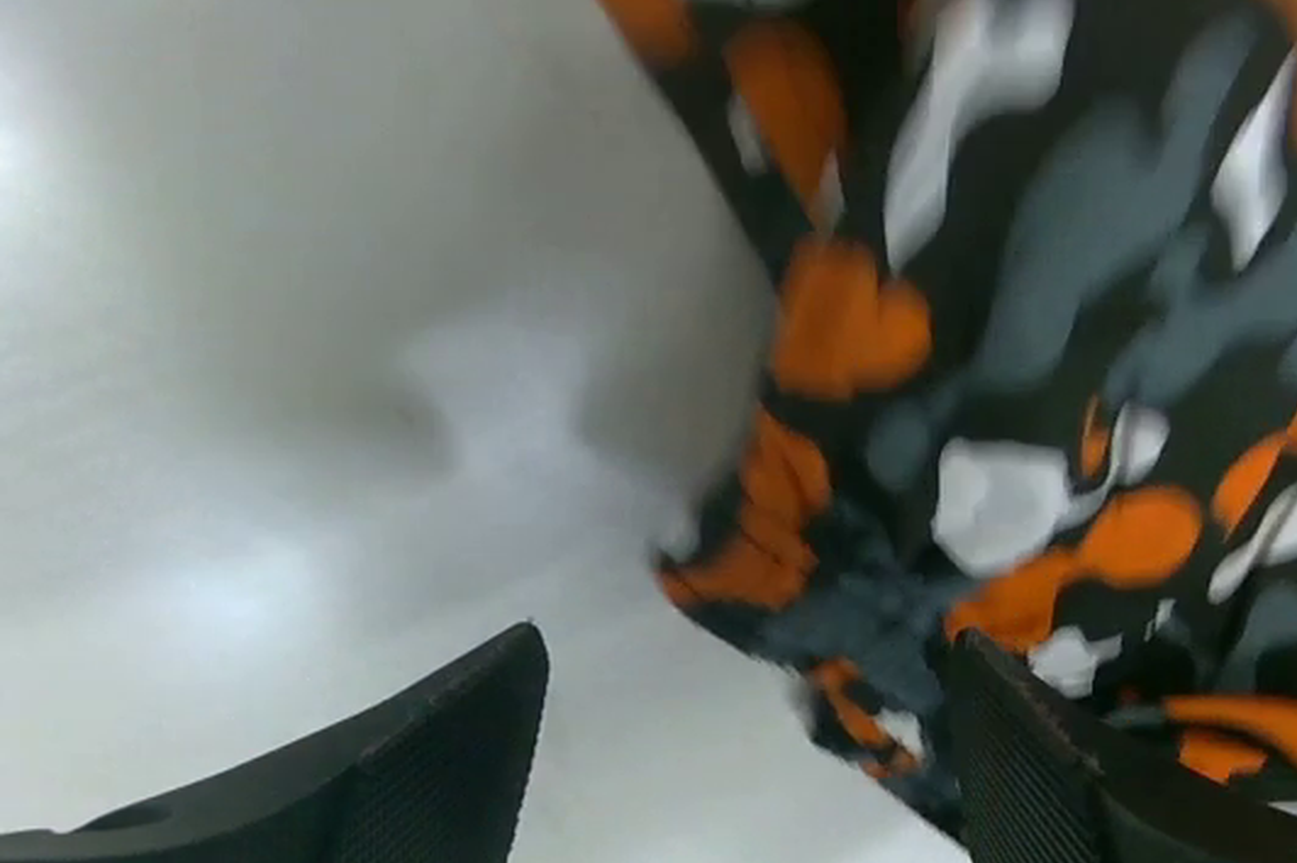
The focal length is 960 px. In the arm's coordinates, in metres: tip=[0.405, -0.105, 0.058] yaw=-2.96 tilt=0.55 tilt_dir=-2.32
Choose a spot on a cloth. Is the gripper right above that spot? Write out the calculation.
Cloth: at (1156, 242)
Going straight down, the gripper lands at: (645, 507)
Offset right in the image ≈ 0.064 m
Offset up in the image ≈ 0.055 m
Image right, in the arm's axes = (cos(yaw), sin(yaw)) = (cos(-2.96), sin(-2.96)) = (-0.984, -0.181)
Image up, in the arm's axes = (-sin(yaw), cos(yaw)) = (0.181, -0.984)
Move = offset right · image right + offset up · image up = 0.064 · (-0.984, -0.181) + 0.055 · (0.181, -0.984) = (-0.053, -0.066) m
New position = tip + move = (0.405, -0.105) + (-0.053, -0.066) = (0.352, -0.171) m
Distance to move = √((-0.053)² + (-0.066)²) = 0.085 m
Lined up (within 0.02 m)? 0.085 ≥ 0.02, so no
